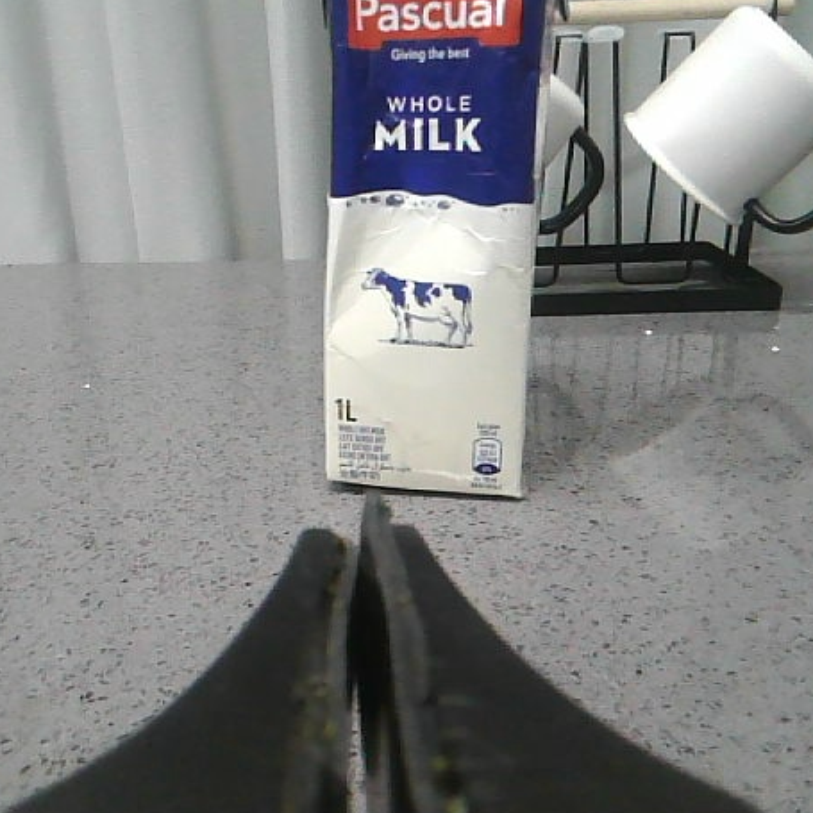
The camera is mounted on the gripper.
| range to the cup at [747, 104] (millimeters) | 465 |
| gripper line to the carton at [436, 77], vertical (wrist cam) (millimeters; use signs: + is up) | 66 |
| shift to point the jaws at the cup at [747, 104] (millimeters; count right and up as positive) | (212, 49) |
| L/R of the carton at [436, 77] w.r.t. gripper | right |
